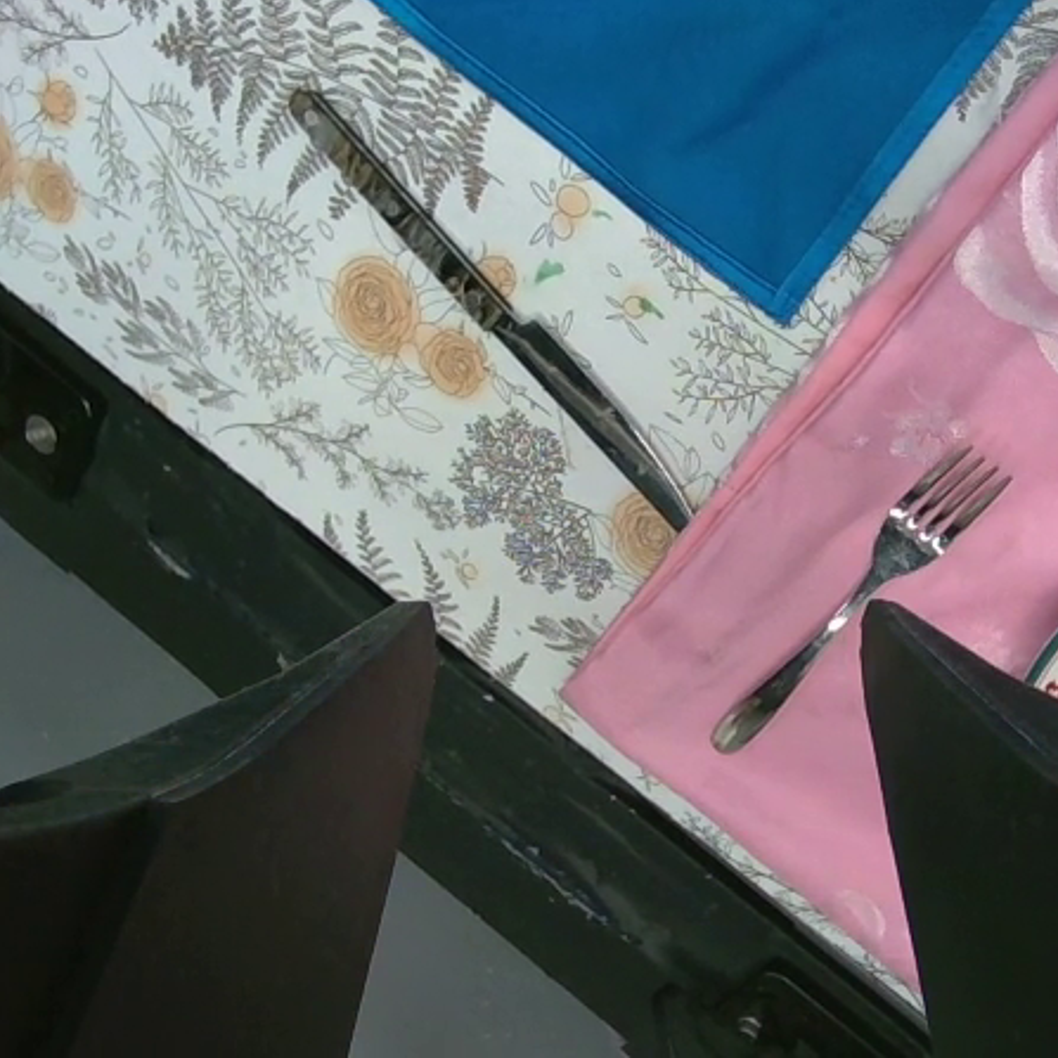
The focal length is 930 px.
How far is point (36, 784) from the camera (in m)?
0.08
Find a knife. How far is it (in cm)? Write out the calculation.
Pixel: (536, 346)
Opposite edges: (291, 95), (692, 512)
Apparent size = √((692 − 291)² + (512 − 95)²) = 579 px
Physical size ≈ 21.8 cm
Distance from the camera = focal length × physical size ÷ apparent size = 930 × 21.8 ÷ 579 = 35.0 cm
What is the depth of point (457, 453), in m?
0.38
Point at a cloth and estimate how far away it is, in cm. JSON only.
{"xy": [744, 76], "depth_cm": 29.6}
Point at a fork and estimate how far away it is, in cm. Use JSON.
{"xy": [955, 491], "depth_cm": 31.1}
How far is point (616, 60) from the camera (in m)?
0.31
